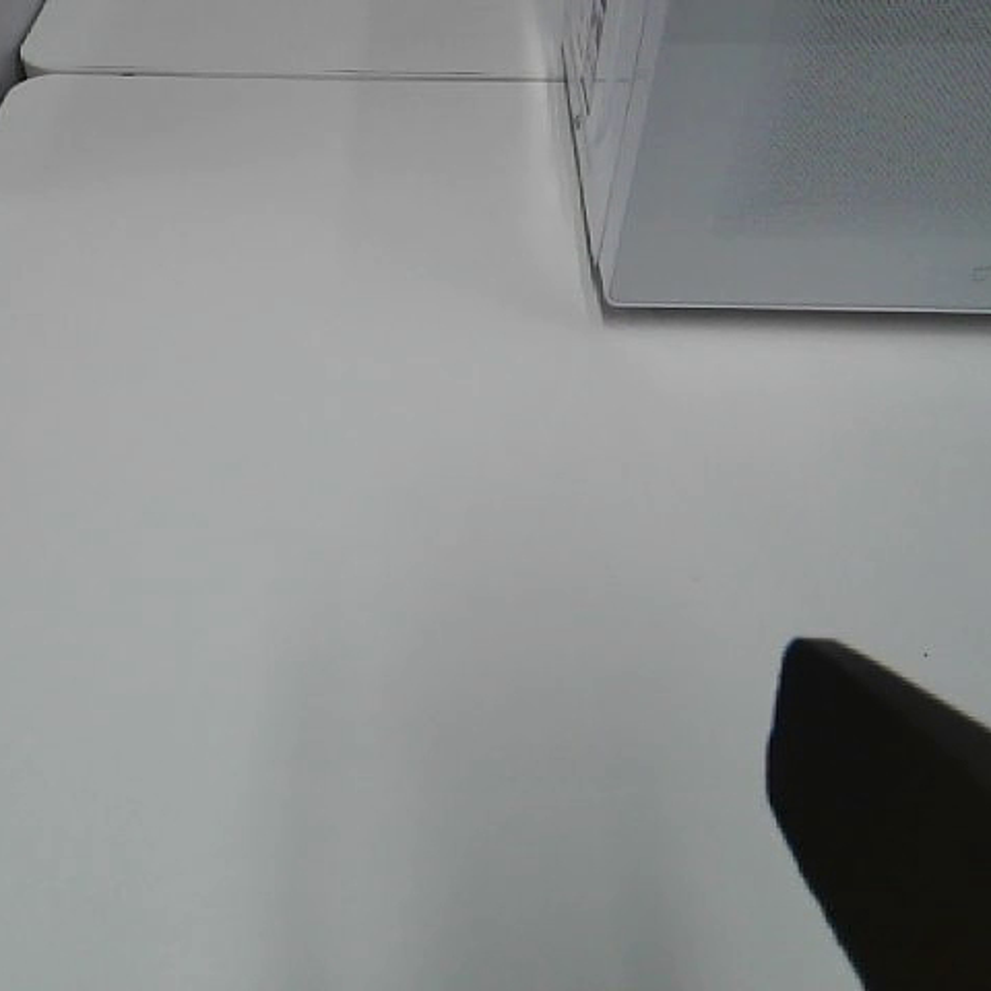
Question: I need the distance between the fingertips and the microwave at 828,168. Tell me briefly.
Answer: Estimated at 16.1 inches.

